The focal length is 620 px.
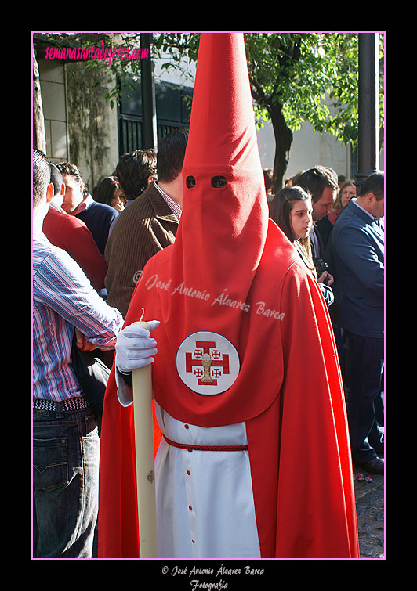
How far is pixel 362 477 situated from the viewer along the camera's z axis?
15.7 feet

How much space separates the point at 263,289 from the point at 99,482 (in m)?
1.07

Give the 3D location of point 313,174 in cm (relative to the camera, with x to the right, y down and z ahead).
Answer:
(98, -114, 579)

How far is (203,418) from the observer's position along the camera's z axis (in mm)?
2174

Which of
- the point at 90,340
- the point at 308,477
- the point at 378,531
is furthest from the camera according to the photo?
the point at 378,531

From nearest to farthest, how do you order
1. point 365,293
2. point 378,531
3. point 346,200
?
point 378,531 < point 365,293 < point 346,200

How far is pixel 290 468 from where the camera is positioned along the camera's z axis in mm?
2102

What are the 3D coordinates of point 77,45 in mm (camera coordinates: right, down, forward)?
(-1915, -3648, 9008)

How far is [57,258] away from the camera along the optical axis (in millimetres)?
2547

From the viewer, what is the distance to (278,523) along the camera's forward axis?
6.98 ft

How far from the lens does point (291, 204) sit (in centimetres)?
435

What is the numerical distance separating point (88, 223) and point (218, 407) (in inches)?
118

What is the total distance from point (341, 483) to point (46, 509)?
1342mm

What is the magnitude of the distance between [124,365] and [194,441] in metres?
0.38

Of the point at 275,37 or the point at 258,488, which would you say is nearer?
the point at 258,488

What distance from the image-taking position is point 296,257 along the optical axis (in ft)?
7.26

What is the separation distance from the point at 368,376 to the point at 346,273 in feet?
2.75

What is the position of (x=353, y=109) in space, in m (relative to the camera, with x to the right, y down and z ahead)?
(2.44, -3.15, 10.41)

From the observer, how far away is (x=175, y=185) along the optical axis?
11.4 ft

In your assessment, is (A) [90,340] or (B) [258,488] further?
(A) [90,340]

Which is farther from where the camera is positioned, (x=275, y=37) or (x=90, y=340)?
(x=275, y=37)

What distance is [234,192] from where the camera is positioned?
2.14 m

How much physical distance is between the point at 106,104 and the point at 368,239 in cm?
777
